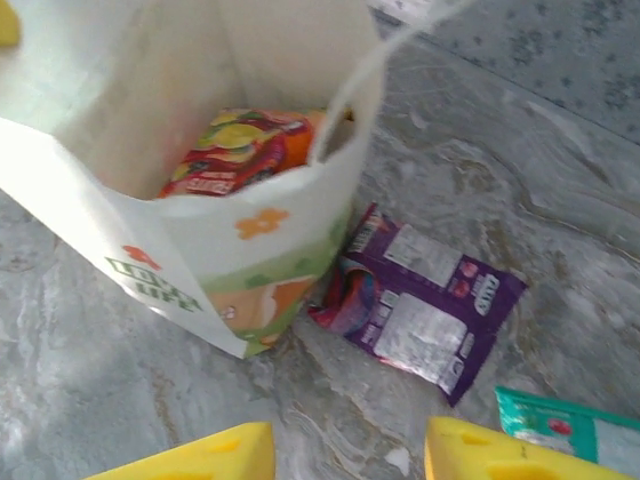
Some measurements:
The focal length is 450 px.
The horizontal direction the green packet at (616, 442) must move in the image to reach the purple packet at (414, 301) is left.
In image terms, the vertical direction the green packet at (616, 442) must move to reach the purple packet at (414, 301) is up.
